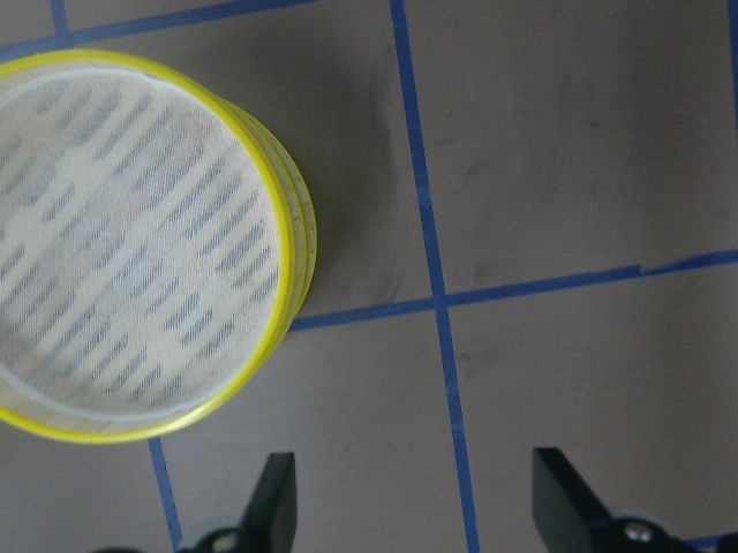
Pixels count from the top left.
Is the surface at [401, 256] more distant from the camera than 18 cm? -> yep
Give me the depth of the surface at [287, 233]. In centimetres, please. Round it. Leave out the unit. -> 28
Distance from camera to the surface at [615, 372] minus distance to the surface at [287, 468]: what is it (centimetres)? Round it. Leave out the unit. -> 27
